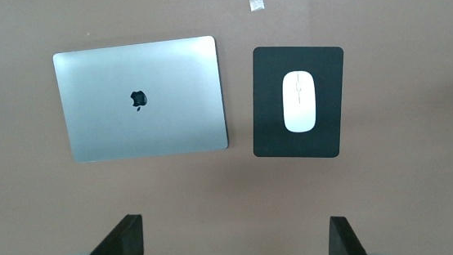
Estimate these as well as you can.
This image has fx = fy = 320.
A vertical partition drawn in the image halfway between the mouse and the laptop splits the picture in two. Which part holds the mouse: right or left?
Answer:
right
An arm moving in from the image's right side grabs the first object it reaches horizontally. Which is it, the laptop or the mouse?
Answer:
the mouse
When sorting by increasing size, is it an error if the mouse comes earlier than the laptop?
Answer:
no
